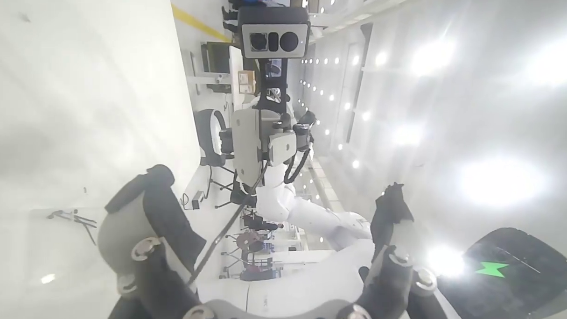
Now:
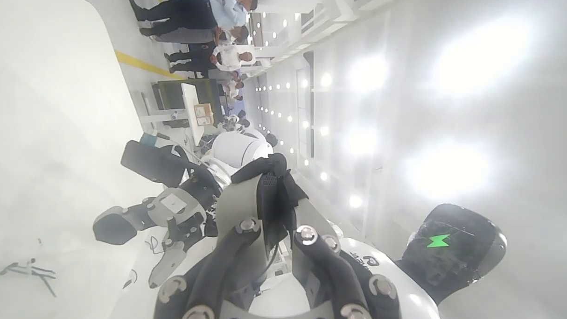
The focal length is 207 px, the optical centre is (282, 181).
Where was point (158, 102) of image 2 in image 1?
[205, 63]
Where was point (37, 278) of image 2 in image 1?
[80, 225]
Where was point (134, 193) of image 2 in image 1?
[175, 152]
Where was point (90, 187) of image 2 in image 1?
[134, 144]
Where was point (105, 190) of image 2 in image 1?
[147, 148]
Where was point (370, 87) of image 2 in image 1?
[431, 73]
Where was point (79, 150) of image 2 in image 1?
[128, 104]
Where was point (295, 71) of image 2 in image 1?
[347, 45]
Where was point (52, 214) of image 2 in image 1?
[98, 166]
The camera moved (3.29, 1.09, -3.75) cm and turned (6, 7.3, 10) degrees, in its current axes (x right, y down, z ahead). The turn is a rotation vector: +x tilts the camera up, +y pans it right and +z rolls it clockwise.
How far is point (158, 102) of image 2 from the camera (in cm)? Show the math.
In image 1: (205, 63)
Lens distortion: small
Without the rotation = (205, 63) rotated by (-6, -7.3, -10) degrees = (160, 101)
Parallax in x = 160 - 158 = 2 px, too small to triangulate
Depth ≈ 294.7 cm
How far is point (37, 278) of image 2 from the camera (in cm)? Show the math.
In image 1: (80, 225)
Lens distortion: small
Without the rotation = (80, 225) rotated by (-6, -7.3, -10) degrees = (26, 301)
Parallax in y = 301 - 278 = 23 px
Pixels from centre = 301 - 181 = 120 px
Depth = (focal length · move down - pixels from centre · move ahead) / parallax = (207 · 1.09 - 120 · (-3.75)) / 23 = (225.63 - (-450)) / 23 = 675.63 / 23 = 29.4 cm
